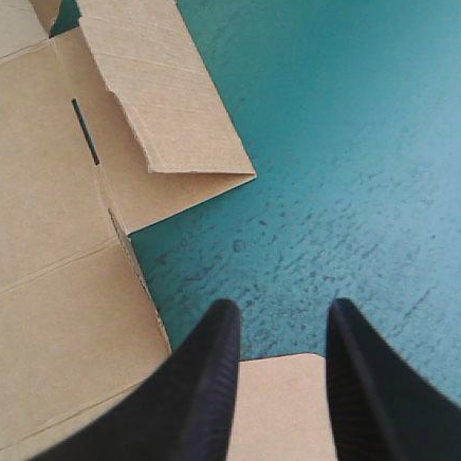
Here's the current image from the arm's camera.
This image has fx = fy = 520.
Prompt: How far in front of the tool tip does the box seen at (22, 235) sit along the gripper's pointing direction, ignoring sideways offset?
Response: about 24 cm

Prompt: how far is the box seen at (22, 235) off the gripper centerline, left or right?
Response: 18 cm to the left

